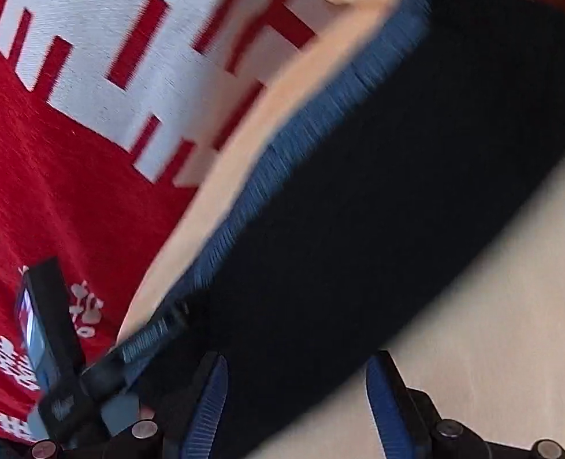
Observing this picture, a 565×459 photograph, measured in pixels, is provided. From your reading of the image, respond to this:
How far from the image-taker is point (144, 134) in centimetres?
26.3

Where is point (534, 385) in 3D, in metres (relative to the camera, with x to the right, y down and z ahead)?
(0.107, 0.063, 0.111)

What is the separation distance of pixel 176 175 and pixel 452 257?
236 millimetres

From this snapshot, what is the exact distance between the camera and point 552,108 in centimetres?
12.8

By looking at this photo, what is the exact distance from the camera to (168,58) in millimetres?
221

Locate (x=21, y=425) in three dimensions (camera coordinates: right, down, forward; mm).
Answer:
(-986, 680, 894)

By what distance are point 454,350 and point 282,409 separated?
114mm

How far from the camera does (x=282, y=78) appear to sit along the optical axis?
0.878 ft

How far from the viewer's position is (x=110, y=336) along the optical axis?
46.9 centimetres

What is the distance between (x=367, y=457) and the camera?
6.26 inches

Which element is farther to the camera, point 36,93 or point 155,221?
point 155,221

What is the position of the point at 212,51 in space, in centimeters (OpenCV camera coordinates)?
(-4.9, -12.7, 22.5)

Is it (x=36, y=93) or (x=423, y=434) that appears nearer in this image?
(x=423, y=434)

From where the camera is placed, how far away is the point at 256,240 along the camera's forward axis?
8.48 inches

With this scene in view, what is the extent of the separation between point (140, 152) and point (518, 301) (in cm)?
28.0

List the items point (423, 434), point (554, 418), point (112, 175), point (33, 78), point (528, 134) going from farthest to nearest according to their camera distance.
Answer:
point (112, 175)
point (33, 78)
point (528, 134)
point (554, 418)
point (423, 434)

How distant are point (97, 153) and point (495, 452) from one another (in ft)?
1.02

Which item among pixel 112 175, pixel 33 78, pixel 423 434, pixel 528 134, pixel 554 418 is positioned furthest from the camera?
pixel 112 175

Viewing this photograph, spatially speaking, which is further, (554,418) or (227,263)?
(227,263)

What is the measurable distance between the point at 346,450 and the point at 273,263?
118mm

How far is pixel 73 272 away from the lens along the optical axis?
0.36 meters

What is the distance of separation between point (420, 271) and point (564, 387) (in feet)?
0.29

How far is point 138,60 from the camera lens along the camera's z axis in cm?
21.8
